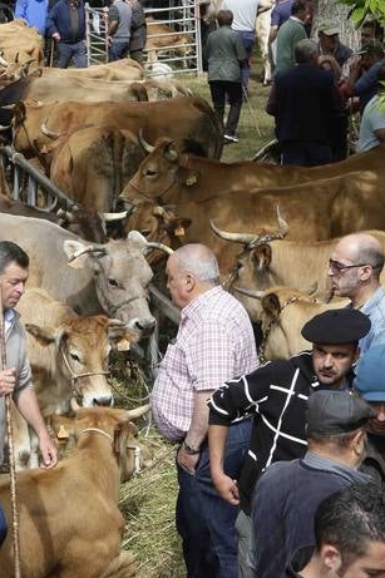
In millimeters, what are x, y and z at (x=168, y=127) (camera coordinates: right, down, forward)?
(-264, -1796, 17365)

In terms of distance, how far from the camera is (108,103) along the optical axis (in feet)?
59.5

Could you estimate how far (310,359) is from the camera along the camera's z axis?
5.87 metres

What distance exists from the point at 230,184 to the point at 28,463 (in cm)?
511

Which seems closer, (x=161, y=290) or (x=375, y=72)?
(x=161, y=290)

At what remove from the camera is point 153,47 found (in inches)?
1065

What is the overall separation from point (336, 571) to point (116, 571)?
4249 mm

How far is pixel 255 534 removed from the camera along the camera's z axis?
5151mm

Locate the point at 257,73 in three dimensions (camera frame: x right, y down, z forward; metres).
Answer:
(1.11, -3.66, 26.52)

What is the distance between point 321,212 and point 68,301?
258 centimetres

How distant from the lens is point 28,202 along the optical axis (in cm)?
1608

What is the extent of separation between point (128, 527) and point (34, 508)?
1.04m

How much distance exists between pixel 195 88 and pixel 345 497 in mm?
20918

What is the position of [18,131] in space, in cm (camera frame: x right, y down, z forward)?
(-203, -184, 1819)

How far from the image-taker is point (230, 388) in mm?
6124

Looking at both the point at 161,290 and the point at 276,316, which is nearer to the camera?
the point at 276,316

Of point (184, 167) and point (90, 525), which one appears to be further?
point (184, 167)

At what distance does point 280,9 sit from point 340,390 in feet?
59.6

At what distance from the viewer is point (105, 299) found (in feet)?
36.6

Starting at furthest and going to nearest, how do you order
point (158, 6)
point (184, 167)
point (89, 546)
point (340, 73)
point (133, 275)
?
point (158, 6)
point (340, 73)
point (184, 167)
point (133, 275)
point (89, 546)

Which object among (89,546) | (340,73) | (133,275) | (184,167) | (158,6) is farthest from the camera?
(158,6)

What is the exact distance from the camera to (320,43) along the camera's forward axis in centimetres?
1764

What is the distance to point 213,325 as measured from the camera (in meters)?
6.93
